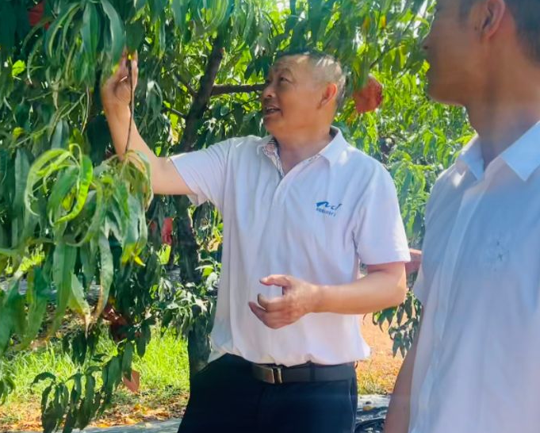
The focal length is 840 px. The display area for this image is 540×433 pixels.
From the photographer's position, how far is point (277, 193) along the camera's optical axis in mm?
2046

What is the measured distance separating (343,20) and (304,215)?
50 cm

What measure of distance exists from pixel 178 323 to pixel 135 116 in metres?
0.65

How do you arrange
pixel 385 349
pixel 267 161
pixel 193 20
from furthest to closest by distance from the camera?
pixel 385 349
pixel 267 161
pixel 193 20

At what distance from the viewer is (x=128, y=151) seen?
5.28 feet

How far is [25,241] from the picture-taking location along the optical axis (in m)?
1.38

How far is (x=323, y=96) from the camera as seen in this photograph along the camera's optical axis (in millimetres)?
2089

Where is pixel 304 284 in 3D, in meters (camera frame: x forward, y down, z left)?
(1.74, 0.14, -0.07)

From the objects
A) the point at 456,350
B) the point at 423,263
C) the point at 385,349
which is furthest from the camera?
the point at 385,349

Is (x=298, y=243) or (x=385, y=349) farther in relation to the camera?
(x=385, y=349)

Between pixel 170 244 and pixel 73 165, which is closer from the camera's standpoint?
pixel 73 165

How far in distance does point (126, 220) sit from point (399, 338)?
2.21 m

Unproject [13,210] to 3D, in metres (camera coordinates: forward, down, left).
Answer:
(1.49, -0.01, 0.46)

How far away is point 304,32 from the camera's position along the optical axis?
216cm

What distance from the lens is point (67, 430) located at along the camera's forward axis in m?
2.52

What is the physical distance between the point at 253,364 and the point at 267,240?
0.30 m

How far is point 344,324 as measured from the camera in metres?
2.03

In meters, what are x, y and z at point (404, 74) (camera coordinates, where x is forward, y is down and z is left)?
(2.67, -0.45, -0.43)

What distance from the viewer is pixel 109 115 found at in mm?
1788

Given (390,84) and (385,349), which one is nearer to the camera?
(390,84)

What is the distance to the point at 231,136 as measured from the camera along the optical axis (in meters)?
2.59

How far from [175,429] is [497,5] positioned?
10.2ft

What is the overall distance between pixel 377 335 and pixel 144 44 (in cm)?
510
